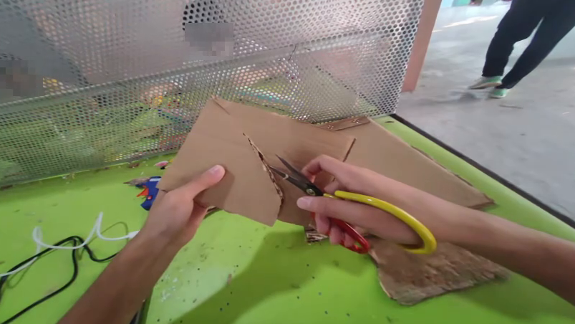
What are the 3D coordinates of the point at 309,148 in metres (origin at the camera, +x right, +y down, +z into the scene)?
(0.024, -0.021, 0.260)

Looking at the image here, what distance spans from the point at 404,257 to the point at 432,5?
227.3cm

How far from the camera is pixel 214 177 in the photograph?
23.8 centimetres

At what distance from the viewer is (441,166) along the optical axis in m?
0.450

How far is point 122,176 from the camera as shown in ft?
1.951

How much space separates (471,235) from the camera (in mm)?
182

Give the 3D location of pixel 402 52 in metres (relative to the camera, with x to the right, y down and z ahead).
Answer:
(0.248, -0.314, 0.483)

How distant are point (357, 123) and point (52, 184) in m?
0.877

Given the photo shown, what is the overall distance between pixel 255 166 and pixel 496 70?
8.756ft

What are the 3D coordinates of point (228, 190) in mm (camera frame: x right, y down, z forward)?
(-65, 41, 248)

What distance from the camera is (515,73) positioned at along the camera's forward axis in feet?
6.254

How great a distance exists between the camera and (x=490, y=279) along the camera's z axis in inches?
12.33

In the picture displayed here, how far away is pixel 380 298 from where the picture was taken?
1.009 ft

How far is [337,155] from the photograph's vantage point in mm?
265

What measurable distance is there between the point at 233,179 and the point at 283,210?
0.248 ft

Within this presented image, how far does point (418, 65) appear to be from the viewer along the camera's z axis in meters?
2.199
